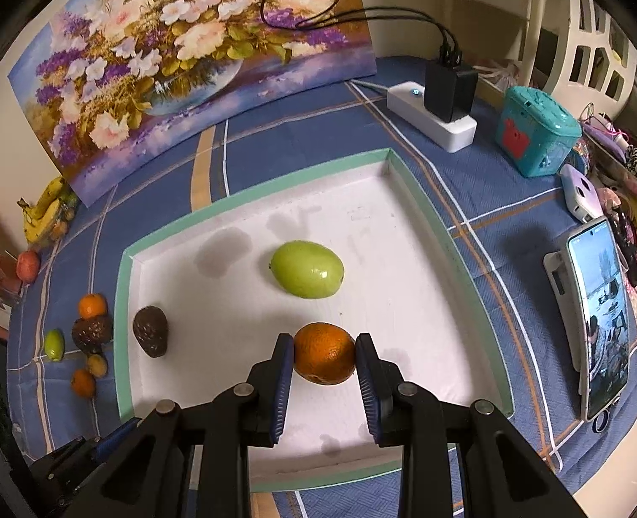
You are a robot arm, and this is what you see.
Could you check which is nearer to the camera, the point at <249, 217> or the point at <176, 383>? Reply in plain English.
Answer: Weighing the point at <249, 217> against the point at <176, 383> for camera distance, the nearer is the point at <176, 383>.
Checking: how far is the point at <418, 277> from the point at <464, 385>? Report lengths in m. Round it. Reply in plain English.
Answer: A string stretched from the point at <418, 277> to the point at <464, 385> would measure 0.09 m.
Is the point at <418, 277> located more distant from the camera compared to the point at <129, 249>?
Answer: No
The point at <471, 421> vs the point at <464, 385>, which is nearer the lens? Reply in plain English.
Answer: Between the point at <464, 385> and the point at <471, 421>, the nearer to the camera turns out to be the point at <471, 421>.
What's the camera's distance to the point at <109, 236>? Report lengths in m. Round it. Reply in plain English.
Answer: The distance between the lens and the point at <109, 236> is 0.28 m.
